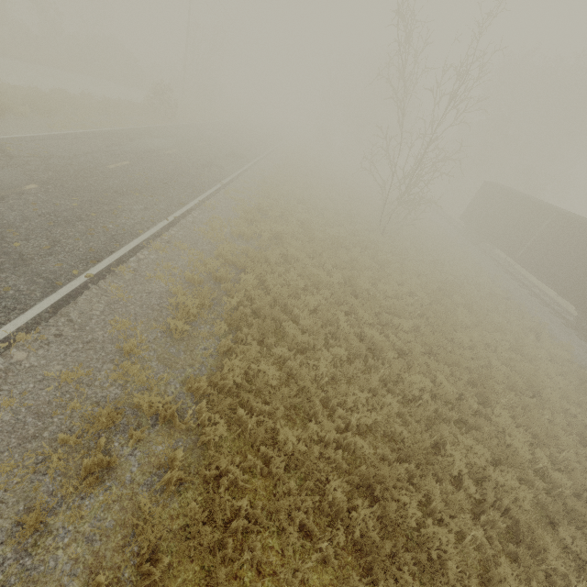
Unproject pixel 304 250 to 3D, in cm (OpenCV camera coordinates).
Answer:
(50, -184, 1268)

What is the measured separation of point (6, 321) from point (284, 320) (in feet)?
19.5

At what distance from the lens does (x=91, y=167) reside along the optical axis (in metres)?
11.5

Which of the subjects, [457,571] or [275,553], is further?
[457,571]

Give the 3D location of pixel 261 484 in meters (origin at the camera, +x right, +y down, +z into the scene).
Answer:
(-0.54, 3.25, 4.98)

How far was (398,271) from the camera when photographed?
14227 millimetres

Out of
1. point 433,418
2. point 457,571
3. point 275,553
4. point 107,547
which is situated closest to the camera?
point 107,547

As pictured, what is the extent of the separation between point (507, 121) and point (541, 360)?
96.3 ft

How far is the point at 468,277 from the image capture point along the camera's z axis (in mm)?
18453

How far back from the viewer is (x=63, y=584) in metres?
3.27

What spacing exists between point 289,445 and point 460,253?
2277 centimetres

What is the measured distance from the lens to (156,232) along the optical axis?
9.65m

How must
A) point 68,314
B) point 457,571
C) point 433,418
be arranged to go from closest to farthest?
point 457,571 → point 68,314 → point 433,418

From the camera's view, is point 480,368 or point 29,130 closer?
point 480,368

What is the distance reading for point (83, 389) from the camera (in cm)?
496

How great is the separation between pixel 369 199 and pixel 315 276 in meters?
19.2

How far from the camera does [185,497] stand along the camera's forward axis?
441 centimetres

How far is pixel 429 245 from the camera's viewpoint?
2175cm

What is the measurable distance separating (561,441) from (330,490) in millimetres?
7793

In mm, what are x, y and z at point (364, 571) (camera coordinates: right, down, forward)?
(1091, 4272, 4504)

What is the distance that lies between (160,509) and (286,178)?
21.5 m
